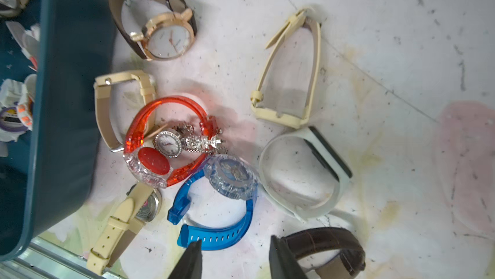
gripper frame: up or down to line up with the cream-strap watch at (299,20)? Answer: In the tool frame, the vertical direction toward the cream-strap watch at (299,20) is up.
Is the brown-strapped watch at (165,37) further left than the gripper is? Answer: Yep.
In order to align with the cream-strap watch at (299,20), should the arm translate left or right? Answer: My answer: right.
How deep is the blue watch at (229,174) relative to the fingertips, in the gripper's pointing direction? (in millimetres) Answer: Around 57 millimetres forward.
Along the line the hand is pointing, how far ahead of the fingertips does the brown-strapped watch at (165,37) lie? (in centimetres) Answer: Approximately 10 centimetres.
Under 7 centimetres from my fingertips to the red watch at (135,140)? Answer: Nope.
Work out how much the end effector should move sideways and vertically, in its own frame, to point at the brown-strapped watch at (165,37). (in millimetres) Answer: It's 51 millimetres left and 86 millimetres up in the gripper's frame.
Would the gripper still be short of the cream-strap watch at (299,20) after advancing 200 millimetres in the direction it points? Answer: Nope.
